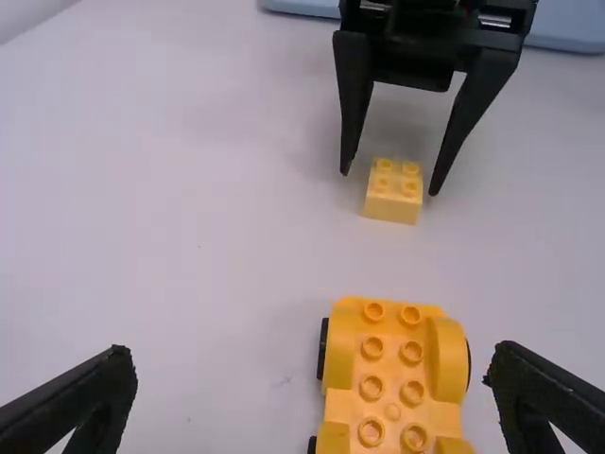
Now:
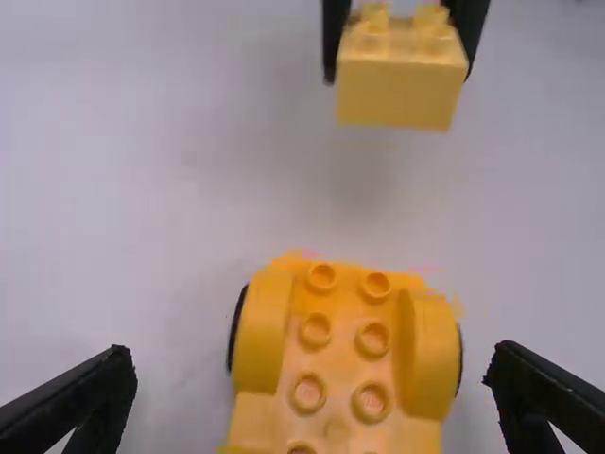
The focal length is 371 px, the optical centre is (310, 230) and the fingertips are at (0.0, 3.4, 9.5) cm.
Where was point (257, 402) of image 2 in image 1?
[339, 394]
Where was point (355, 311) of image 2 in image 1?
[398, 333]
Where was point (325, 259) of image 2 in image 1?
[375, 299]
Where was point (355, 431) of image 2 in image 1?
[404, 410]
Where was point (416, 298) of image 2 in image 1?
[438, 323]
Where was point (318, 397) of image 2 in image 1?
[378, 390]
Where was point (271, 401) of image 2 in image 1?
[349, 393]
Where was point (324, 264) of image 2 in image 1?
[375, 302]
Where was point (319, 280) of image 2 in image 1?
[372, 313]
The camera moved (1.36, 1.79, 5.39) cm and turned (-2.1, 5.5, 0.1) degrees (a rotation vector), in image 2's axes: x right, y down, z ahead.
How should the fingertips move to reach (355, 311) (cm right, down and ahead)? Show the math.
Same point in image 1: (398, 333)
Lens distortion: small
Without the rotation = (398, 333) rotated by (2.1, -5.5, -0.1) degrees = (361, 317)
Shift in x = 361 - 355 = 6 px, too small to triangulate
Depth ≈ 10.7 cm
Right of the camera = (x - centre x) · depth / focal length = (355 - 310) · 10.7 / 371 = 1.3 cm
Down from the camera = (y - centre y) · depth / focal length = (311 - 230) · 10.7 / 371 = 2.3 cm
Offset = (right, down, depth) - fingertips = (1.3, 2.3, 10.7) - (0.0, 3.4, 9.5) = (1.3, -1.1, 1.2) cm
Would closing now pinch that exact spot? no
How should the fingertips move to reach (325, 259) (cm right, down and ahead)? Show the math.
Same point in image 1: (375, 299)
Lens distortion: small
Without the rotation = (375, 299) rotated by (2.1, -5.5, -0.1) degrees = (339, 284)
Shift in y = 284 - 259 = 25 px
Pixels from centre = 284 - 230 = 54 px
Depth = (focal length · move down - pixels from centre · move ahead) / shift = (371 · 1.79 - 54 · 5.39) / 25 = (664.09 - 291.06) / 25 = 373.03 / 25 = 14.9 cm
Right of the camera = (x - centre x) · depth / focal length = (325 - 310) · 14.9 / 371 = 0.6 cm
Down from the camera = (y - centre y) · depth / focal length = (259 - 230) · 14.9 / 371 = 1.2 cm
Offset = (right, down, depth) - fingertips = (0.6, 1.2, 14.9) - (0.0, 3.4, 9.5) = (0.6, -2.2, 5.4) cm
Would closing now pinch that exact spot? no
